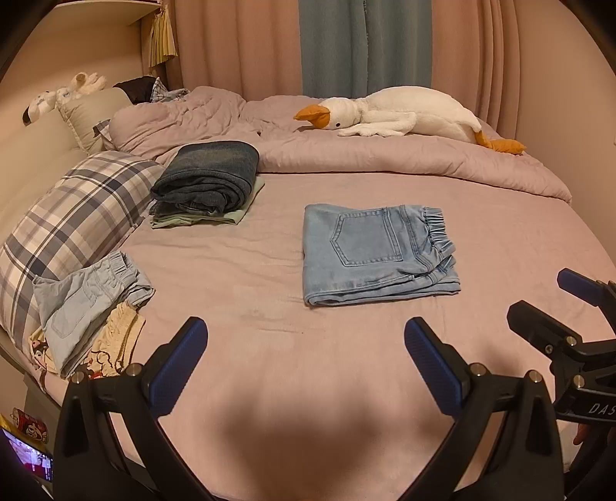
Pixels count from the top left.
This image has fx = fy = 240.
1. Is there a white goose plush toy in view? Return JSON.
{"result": true}
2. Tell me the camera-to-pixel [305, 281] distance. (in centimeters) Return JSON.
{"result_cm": 30.4}
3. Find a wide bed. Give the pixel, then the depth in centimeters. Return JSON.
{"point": [269, 366], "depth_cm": 24.0}
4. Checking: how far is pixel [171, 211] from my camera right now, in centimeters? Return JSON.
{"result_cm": 43.9}
